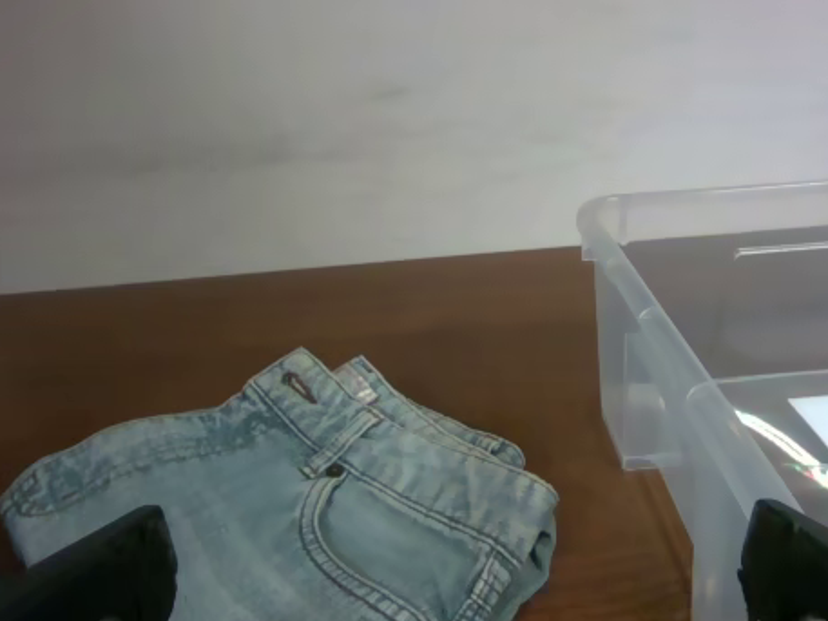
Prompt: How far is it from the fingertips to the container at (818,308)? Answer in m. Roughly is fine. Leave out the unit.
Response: 0.37

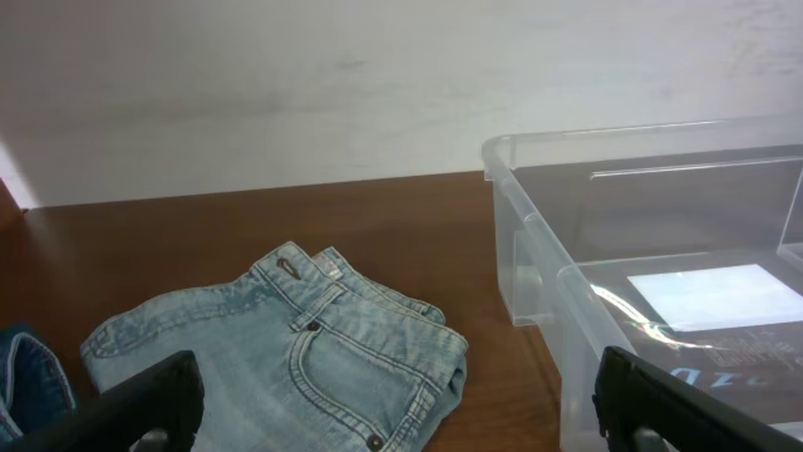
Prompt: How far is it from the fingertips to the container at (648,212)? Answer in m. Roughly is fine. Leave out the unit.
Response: 0.37

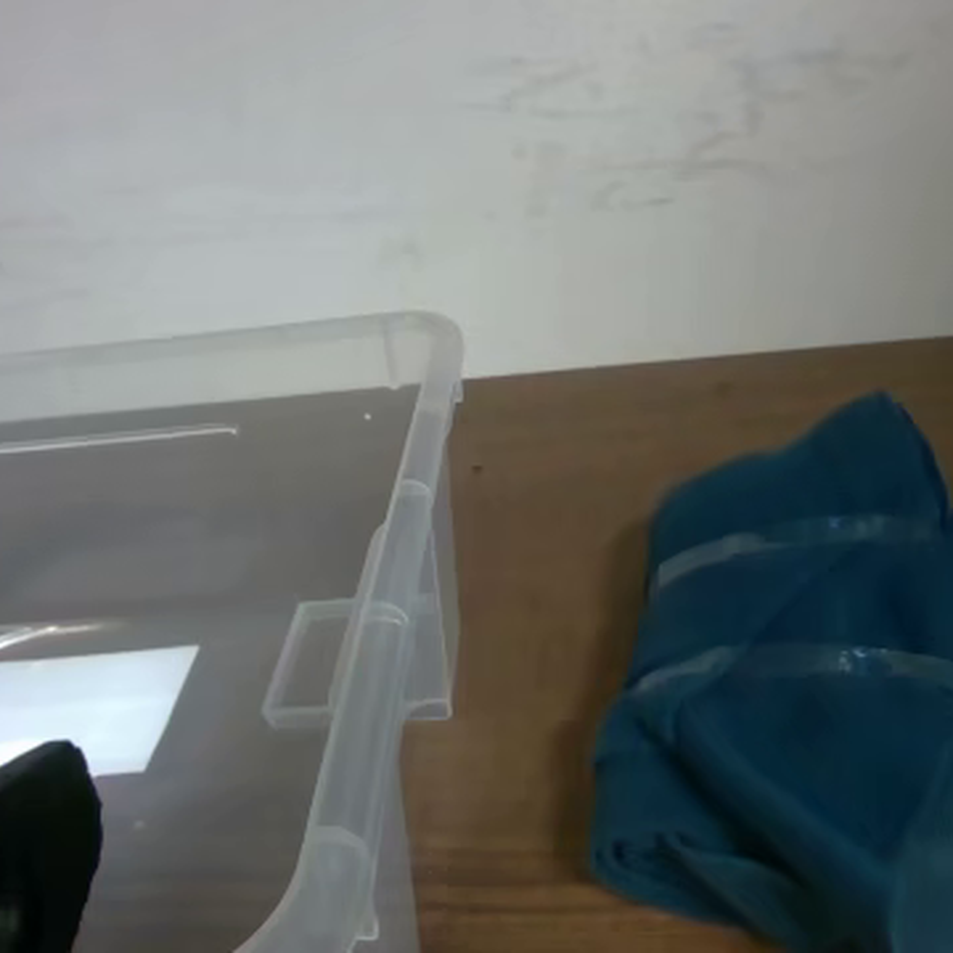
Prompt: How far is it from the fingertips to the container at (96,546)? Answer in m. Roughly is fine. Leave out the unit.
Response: 0.35

